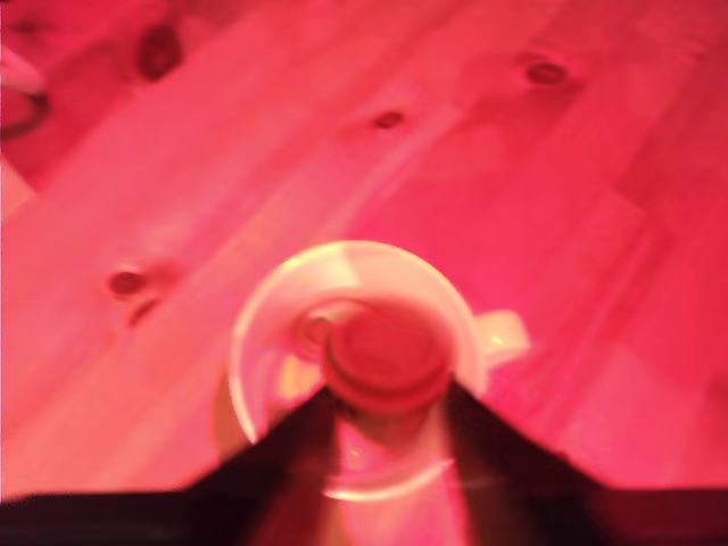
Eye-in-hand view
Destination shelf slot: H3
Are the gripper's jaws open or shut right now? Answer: The jaws are partly open, with a round object between their tips.
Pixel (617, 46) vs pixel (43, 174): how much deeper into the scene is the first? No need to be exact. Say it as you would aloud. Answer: Three inches
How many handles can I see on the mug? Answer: One handle is visible, on the right side.
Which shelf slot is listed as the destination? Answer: The destination shelf slot is H3.
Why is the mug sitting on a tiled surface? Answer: It isn't on tiles; the surface under it is wood with visible knots.
